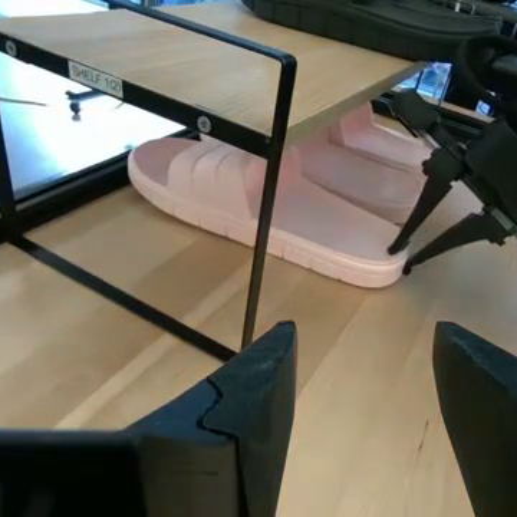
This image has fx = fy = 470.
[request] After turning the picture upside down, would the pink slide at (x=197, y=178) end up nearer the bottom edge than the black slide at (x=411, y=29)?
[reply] no
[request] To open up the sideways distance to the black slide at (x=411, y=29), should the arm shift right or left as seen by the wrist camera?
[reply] left
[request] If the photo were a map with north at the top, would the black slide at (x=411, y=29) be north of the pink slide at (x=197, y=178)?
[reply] yes
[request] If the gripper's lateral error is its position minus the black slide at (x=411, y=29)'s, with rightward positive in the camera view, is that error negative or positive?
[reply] negative
